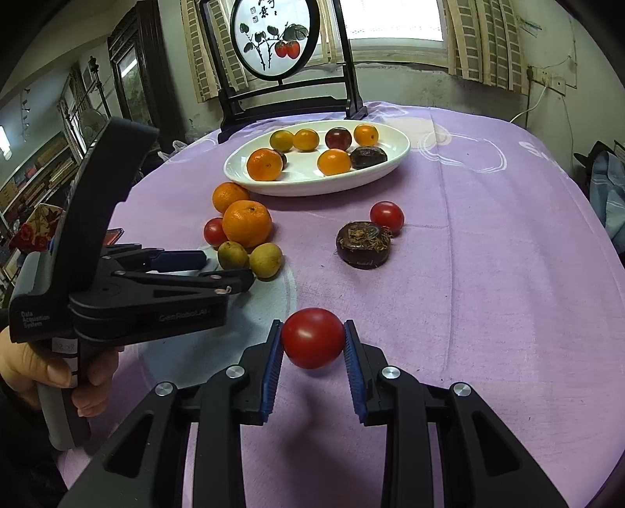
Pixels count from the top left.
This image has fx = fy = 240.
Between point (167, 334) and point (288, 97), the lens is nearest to point (167, 334).
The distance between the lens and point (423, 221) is 8 inches.
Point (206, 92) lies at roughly 35 inches from the camera.
